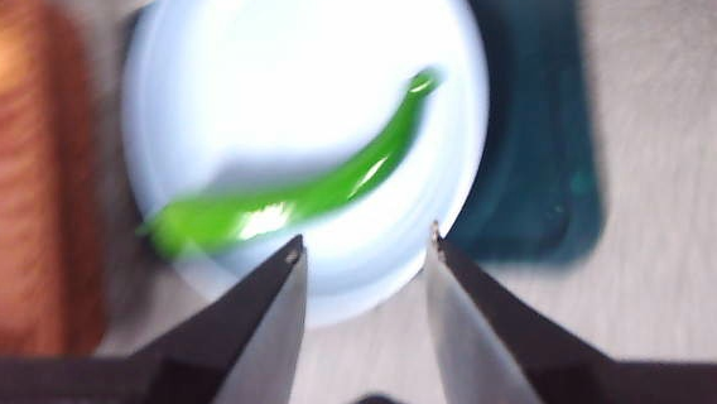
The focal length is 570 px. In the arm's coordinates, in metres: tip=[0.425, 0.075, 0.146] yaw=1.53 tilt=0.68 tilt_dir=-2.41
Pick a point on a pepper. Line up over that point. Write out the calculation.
Pepper: at (198, 224)
Where the gripper would land: (515, 226)
Error right in the picture ≈ -0.144 m
Error up in the picture ≈ -0.003 m
Picture right, in the arm's axes = (cos(yaw), sin(yaw)) = (cos(1.53), sin(1.53)) = (0.041, 0.999)
Picture up, in the arm's axes = (-sin(yaw), cos(yaw)) = (-0.999, 0.041)
Move = error right * picture right + error up * picture up = -0.144 * (0.041, 0.999) + (-0.003) * (-0.999, 0.041) = (-0.003, -0.144) m
New position = tip + move = (0.425, 0.075) + (-0.003, -0.144) = (0.422, -0.069) m
Distance to move = sqrt((-0.003)^2 + (-0.144)^2) = 0.144 m
Lined up to begin with (within 0.02 m)? 0.144 >= 0.02, so no
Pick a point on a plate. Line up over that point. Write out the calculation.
Plate: at (283, 39)
Where the gripper would land: (515, 226)
Error right in the picture ≈ -0.116 m
Error up in the picture ≈ 0.093 m
Picture right, in the arm's axes = (cos(yaw), sin(yaw)) = (cos(1.53), sin(1.53)) = (0.041, 0.999)
Picture up, in the arm's axes = (-sin(yaw), cos(yaw)) = (-0.999, 0.041)
Move = error right * picture right + error up * picture up = -0.116 * (0.041, 0.999) + 0.093 * (-0.999, 0.041) = (-0.098, -0.112) m
New position = tip + move = (0.425, 0.075) + (-0.098, -0.112) = (0.327, -0.037) m
Distance to move = sqrt((-0.098)^2 + (-0.112)^2) = 0.149 m
Lined up to begin with (within 0.02 m)? 0.149 >= 0.02, so no
